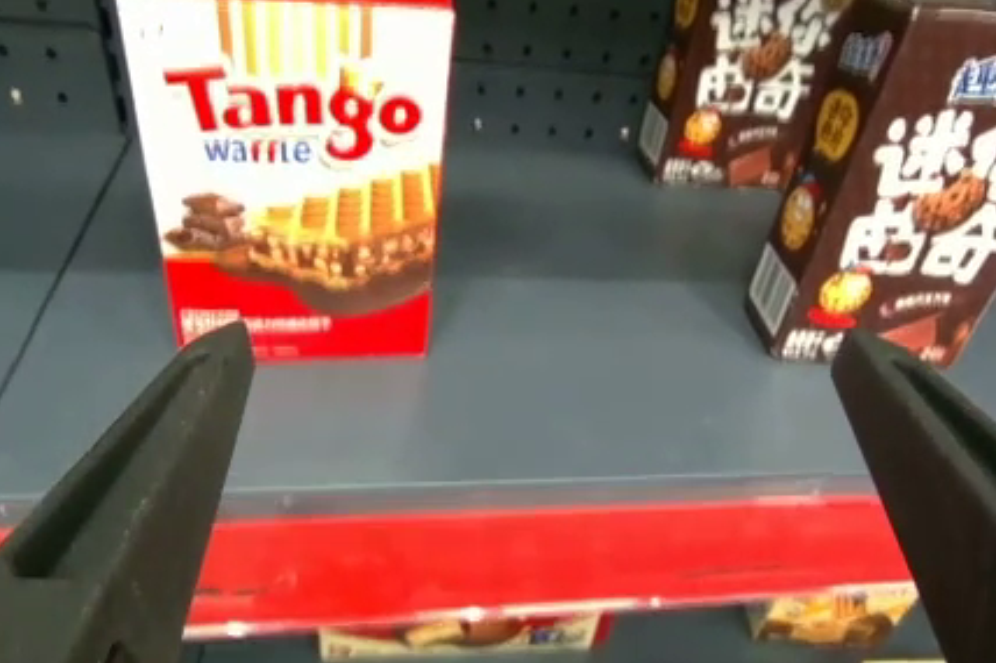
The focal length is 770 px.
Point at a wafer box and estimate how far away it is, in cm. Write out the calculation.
Pixel: (287, 154)
Endpoints: (143, 158), (443, 158)
Size in the image = 443 - 143 = 300 px
Physical size ≈ 9.7 cm
Distance from the camera = focal length · physical size / size in the image = 770 · 9.7 / 300 = 24.9 cm
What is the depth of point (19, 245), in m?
0.35
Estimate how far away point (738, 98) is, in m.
0.46
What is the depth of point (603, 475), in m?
0.28
